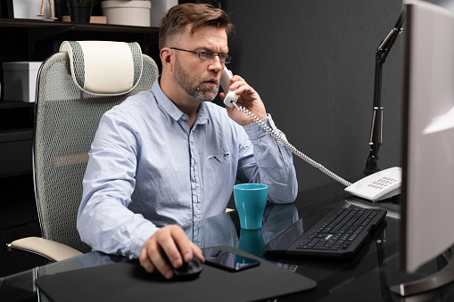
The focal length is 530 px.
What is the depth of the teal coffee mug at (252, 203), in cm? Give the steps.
Opposite edges: (250, 183), (250, 230)
Physical size across the line of sight ≈ 10.9 cm
Size in the image = 230 − 183 = 47 px
Depth = focal length × physical size / size in the image = 530 × 10.9 / 47 = 122.9 cm
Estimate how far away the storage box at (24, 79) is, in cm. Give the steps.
Opposite edges: (22, 61), (22, 101)
Physical size across the line of sight ≈ 20.2 cm
Size in the image = 101 − 61 = 40 px
Depth = focal length × physical size / size in the image = 530 × 20.2 / 40 = 267.6 cm
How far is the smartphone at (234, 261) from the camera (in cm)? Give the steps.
Opposite edges: (202, 250), (258, 265)
Physical size across the line of sight ≈ 10.6 cm
Size in the image = √((258 − 202)² + (265 − 250)²) = 58 px
Depth = focal length × physical size / size in the image = 530 × 10.6 / 58 = 96.9 cm
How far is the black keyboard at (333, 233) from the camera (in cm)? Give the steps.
Opposite edges: (265, 253), (386, 211)
Physical size across the line of sight ≈ 26.8 cm
Size in the image = √((386 − 265)² + (253 − 211)²) = 128 px
Depth = focal length × physical size / size in the image = 530 × 26.8 / 128 = 111.0 cm
